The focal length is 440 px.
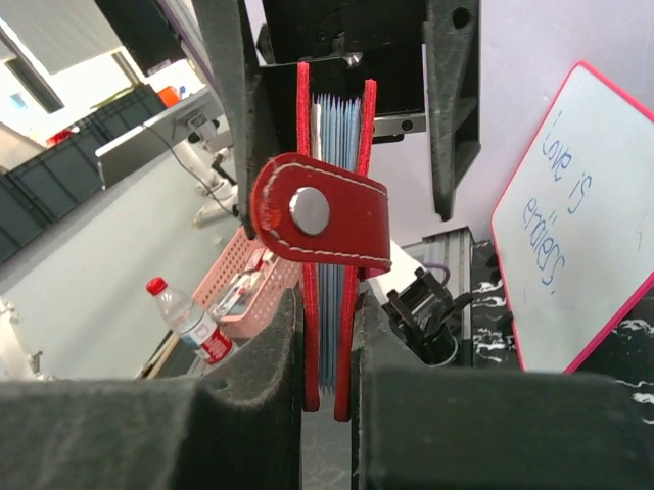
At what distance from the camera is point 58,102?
274.1 cm

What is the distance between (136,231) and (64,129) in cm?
70.6

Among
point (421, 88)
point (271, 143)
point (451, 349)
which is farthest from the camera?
point (451, 349)

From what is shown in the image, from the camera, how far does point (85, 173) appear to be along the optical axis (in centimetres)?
256.1

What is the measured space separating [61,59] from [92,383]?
134.77 inches

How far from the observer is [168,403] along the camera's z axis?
0.123ft

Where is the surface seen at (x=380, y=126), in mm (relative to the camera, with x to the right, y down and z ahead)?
(28, -62, 232)

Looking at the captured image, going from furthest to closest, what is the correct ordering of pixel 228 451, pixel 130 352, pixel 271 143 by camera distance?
pixel 130 352
pixel 271 143
pixel 228 451

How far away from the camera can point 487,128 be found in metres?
0.73

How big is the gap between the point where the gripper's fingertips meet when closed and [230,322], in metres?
0.75

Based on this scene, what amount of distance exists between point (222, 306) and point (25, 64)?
102.38 inches

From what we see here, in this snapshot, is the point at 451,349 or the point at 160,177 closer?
the point at 451,349

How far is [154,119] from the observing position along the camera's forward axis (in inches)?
35.18

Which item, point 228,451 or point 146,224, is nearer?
point 228,451

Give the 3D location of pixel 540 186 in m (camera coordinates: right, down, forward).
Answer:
(0.311, -0.086, 0.625)

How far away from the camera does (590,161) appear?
1.675 ft

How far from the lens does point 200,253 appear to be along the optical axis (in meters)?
2.94

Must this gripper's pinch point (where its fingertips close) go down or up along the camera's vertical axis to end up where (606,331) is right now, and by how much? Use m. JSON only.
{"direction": "down", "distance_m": 0.060}

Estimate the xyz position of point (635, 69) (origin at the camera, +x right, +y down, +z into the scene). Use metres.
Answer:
(0.451, -0.257, 0.615)

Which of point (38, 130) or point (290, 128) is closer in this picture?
point (290, 128)

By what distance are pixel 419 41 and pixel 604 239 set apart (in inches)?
13.50

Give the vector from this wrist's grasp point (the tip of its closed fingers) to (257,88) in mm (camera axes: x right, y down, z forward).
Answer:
(-31, -84, 36)

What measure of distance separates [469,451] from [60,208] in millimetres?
2778

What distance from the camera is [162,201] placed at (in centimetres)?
281.9

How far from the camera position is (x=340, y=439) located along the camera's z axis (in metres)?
0.60

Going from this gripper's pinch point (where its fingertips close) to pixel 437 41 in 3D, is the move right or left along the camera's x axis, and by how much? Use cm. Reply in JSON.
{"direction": "right", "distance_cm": 4.1}

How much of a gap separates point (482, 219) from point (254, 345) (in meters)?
0.80
